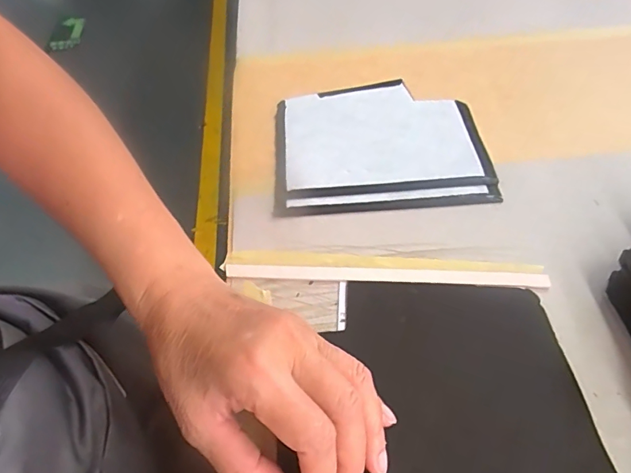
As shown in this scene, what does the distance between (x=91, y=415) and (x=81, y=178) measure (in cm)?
15.5

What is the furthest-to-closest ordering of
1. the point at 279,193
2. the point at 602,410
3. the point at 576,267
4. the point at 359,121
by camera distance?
1. the point at 359,121
2. the point at 279,193
3. the point at 576,267
4. the point at 602,410

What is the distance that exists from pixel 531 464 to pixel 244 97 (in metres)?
0.363

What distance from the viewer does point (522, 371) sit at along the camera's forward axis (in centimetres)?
26.4

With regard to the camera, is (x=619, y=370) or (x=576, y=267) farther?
(x=576, y=267)

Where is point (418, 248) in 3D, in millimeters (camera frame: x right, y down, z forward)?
(73, 9, 320)

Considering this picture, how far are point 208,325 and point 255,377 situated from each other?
44 mm

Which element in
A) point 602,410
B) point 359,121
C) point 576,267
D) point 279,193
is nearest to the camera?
point 602,410

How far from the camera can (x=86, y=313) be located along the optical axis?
0.371 m

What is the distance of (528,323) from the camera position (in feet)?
0.925

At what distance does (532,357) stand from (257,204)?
0.715 ft

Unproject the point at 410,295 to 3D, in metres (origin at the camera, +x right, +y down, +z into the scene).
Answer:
(0.063, 0.039, 0.297)

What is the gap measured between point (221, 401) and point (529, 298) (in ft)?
0.662

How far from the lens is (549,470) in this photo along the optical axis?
23.2 cm

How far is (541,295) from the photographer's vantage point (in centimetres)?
29.3

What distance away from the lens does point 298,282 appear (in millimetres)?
307

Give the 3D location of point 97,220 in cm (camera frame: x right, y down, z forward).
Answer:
(-12.8, -1.0, 26.5)

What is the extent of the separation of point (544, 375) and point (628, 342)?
0.058 meters

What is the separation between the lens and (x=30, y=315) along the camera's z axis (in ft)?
1.130

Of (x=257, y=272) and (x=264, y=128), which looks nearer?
(x=257, y=272)

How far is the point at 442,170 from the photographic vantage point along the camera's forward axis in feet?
1.176

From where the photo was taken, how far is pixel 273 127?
1.326ft

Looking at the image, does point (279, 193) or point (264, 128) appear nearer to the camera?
point (279, 193)
